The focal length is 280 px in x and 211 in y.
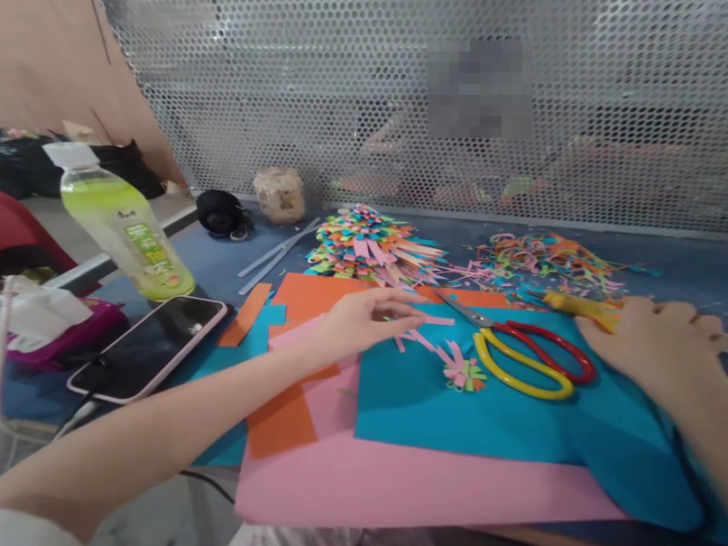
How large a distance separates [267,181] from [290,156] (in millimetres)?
192

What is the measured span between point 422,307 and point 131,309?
367mm

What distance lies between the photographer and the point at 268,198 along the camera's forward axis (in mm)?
500

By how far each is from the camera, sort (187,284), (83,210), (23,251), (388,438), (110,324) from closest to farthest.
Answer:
1. (388,438)
2. (83,210)
3. (110,324)
4. (187,284)
5. (23,251)

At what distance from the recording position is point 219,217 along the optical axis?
48.1cm

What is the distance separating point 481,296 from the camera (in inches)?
15.37

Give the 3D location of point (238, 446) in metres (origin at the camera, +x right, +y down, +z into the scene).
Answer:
(-0.099, 0.181, 0.198)

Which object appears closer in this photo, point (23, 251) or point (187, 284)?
point (187, 284)

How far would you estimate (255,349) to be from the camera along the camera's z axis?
0.281m

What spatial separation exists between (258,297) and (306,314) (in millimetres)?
76

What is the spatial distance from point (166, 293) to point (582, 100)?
3.259 feet

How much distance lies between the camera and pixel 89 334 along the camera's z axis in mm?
264

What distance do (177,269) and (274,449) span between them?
275 millimetres

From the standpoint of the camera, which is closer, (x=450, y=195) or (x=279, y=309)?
(x=279, y=309)

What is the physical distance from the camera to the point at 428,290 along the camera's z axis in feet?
1.281

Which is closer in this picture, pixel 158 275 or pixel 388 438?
pixel 388 438

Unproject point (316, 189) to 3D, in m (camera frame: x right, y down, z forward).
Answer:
(-0.107, -0.241, 0.644)

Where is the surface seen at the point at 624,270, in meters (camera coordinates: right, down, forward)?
(0.400, -0.001, 0.480)

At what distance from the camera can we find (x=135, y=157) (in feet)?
7.639

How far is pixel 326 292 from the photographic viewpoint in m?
0.367

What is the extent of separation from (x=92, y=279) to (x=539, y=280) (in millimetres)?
695

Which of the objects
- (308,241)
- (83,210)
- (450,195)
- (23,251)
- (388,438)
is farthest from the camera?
(23,251)

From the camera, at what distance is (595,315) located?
0.352m
